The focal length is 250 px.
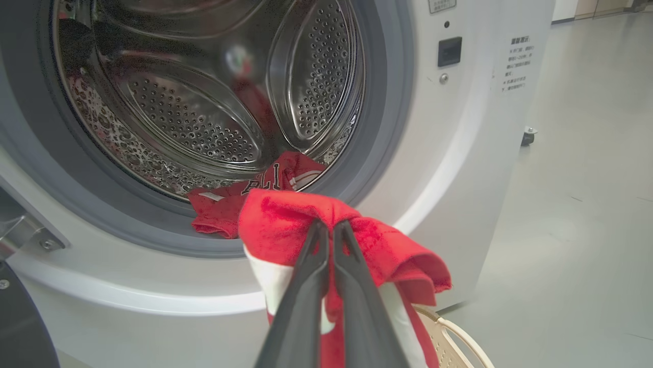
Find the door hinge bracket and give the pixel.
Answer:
(25,235)

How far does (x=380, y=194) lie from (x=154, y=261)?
0.731 feet

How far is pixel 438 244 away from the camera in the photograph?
10.82 inches

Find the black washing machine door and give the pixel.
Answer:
[20,326]

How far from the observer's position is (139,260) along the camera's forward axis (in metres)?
0.23

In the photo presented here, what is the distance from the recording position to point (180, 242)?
0.23 meters

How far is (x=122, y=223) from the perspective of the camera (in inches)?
8.19

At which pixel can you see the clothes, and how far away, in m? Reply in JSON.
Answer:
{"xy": [225, 205], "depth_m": 0.292}

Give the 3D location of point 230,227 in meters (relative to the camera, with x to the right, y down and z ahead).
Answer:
(-0.100, 0.033, 0.256)

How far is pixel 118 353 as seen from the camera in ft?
0.85

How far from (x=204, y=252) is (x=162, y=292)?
0.06 meters

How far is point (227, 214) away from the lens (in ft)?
0.91

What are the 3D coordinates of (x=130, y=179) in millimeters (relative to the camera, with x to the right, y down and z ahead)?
(-199, -16, 246)

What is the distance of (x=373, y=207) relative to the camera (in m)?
0.23

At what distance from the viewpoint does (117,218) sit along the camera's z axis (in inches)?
8.08
